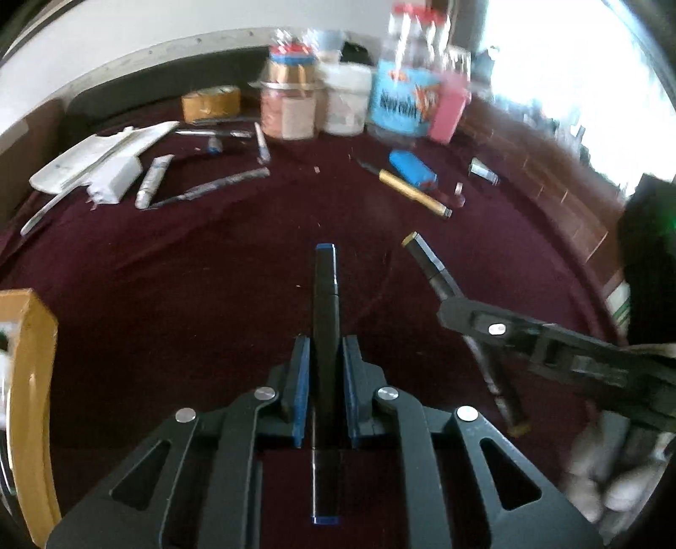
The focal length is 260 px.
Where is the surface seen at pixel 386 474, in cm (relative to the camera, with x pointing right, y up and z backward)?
(3.2, -10.3, -10.5)

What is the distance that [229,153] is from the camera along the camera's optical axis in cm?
27.9

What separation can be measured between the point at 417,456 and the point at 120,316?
0.614 ft

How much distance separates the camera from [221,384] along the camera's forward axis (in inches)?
4.98

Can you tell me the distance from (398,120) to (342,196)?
18.5 centimetres

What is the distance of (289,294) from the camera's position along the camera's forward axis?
168 mm

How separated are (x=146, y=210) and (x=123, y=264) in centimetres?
6.9

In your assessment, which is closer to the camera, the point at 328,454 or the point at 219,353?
the point at 328,454

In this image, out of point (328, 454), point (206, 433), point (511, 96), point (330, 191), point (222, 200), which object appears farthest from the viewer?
point (511, 96)

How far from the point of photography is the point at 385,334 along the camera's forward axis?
158mm

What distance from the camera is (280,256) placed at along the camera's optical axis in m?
0.19

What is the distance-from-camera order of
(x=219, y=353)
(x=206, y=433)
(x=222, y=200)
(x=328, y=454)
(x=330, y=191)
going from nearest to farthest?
(x=206, y=433) → (x=328, y=454) → (x=219, y=353) → (x=222, y=200) → (x=330, y=191)

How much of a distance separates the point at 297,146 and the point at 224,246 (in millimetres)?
190

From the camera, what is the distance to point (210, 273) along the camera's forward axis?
170mm

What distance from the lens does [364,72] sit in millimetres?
287

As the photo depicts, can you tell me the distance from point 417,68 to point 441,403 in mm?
384

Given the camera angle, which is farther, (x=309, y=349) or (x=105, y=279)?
(x=105, y=279)

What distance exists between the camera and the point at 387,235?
21.7 centimetres

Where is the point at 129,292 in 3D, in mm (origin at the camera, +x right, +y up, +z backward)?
(-143, -10, -151)

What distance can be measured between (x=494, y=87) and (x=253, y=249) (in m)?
1.39

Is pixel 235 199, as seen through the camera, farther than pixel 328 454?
Yes

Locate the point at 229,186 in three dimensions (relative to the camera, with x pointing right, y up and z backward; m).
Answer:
(-0.095, 0.091, -0.235)

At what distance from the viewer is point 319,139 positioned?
32.4cm
